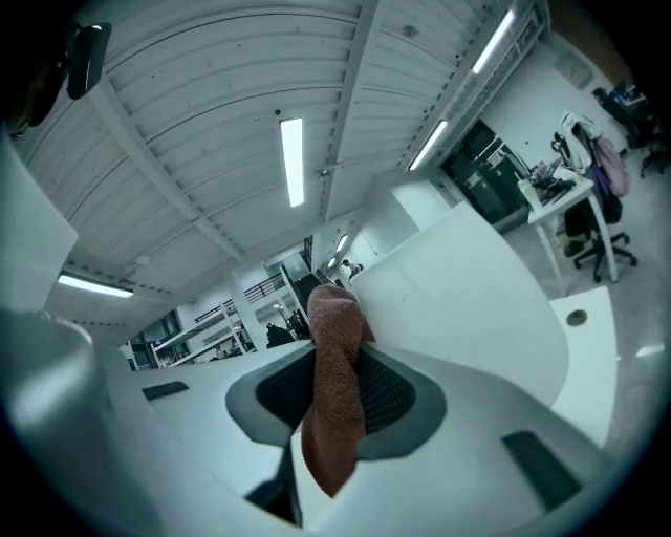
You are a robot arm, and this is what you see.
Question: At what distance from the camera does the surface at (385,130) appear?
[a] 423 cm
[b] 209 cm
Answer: [b]

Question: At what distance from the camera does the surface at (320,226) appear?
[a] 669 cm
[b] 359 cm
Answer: [b]

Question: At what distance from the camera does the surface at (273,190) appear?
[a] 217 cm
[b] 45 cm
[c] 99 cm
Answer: [a]

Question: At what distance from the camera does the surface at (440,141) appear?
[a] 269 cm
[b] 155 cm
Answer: [a]

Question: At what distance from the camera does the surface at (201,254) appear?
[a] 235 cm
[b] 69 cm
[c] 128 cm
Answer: [a]

